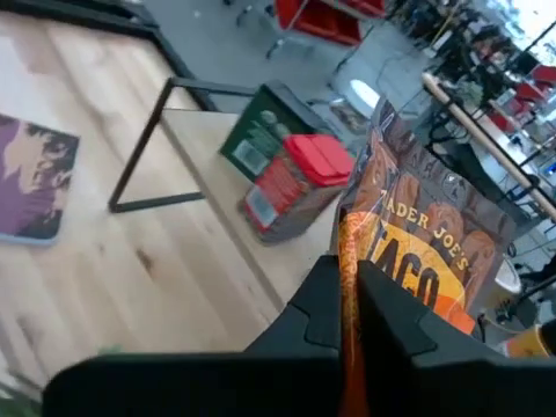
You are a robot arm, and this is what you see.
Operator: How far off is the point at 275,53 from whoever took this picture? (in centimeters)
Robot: Its depth is about 310.3 cm.
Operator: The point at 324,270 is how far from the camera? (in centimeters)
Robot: Its depth is about 9.5 cm.
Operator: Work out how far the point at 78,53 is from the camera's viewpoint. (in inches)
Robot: It's 22.4 in away.
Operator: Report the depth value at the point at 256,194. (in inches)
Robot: The camera is 11.7 in from the point at 256,194.
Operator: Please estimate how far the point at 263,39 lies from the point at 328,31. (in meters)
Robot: 0.564 m or so.
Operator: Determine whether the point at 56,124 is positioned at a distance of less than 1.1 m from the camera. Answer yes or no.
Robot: Yes.
